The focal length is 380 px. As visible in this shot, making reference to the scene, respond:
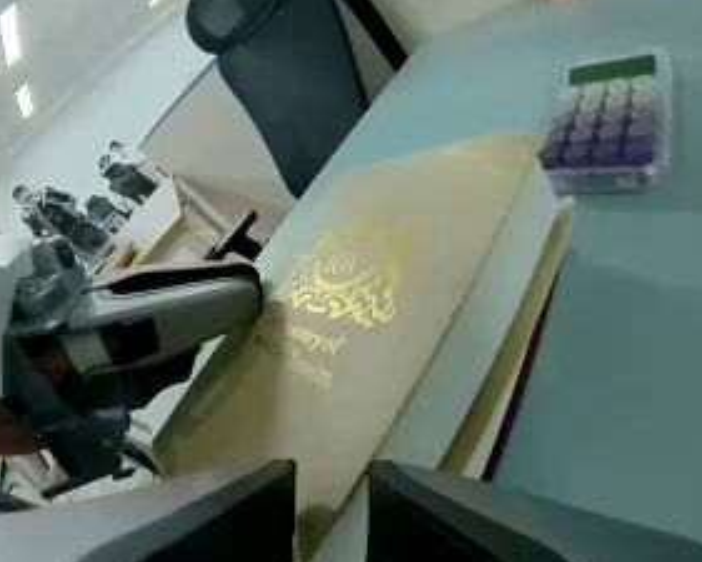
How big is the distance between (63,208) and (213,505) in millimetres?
3884

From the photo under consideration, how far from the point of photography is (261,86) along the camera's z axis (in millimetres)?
819

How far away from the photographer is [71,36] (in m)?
3.608

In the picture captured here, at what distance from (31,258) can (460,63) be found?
548mm

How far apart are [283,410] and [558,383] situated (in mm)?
134

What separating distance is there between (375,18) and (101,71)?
620.0cm

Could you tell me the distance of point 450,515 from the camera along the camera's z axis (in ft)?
0.232

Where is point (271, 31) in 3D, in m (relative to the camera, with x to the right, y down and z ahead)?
(-0.160, -0.509, 0.669)

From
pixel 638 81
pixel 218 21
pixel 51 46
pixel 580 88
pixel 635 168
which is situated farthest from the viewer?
pixel 51 46

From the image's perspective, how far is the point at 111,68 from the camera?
4.721 metres

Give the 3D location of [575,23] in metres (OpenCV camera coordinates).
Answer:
(0.278, -0.313, 0.367)

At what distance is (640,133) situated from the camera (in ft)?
0.639

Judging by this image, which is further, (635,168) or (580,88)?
(580,88)

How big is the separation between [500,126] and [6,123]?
20.526 feet

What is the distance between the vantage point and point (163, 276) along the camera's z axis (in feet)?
0.715

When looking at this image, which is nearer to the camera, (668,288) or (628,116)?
(668,288)

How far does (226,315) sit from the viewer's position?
0.187 m

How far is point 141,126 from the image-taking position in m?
4.954

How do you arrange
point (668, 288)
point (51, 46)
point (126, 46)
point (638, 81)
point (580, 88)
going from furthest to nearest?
point (126, 46) → point (51, 46) → point (580, 88) → point (638, 81) → point (668, 288)

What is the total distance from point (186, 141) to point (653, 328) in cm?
176.5

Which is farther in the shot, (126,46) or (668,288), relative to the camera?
(126,46)

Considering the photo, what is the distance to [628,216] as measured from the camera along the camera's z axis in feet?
0.644

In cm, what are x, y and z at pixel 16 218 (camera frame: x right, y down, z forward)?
(-471.5, -87.1, 416.7)
